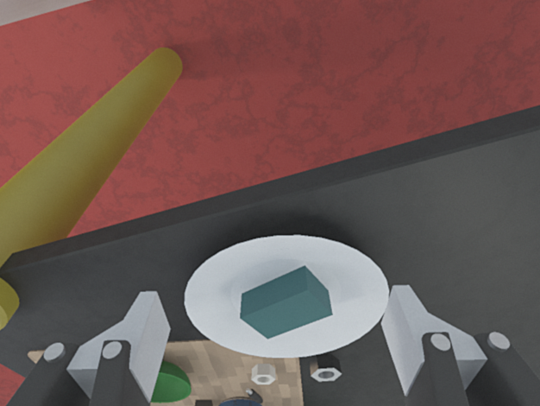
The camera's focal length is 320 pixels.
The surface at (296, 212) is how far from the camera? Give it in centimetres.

25.5

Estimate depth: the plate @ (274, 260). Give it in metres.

0.281

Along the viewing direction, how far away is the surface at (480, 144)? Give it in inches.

8.6

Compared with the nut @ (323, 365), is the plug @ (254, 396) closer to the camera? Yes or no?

No.

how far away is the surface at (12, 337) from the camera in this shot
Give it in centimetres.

36.4

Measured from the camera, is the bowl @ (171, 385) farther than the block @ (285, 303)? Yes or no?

Yes.

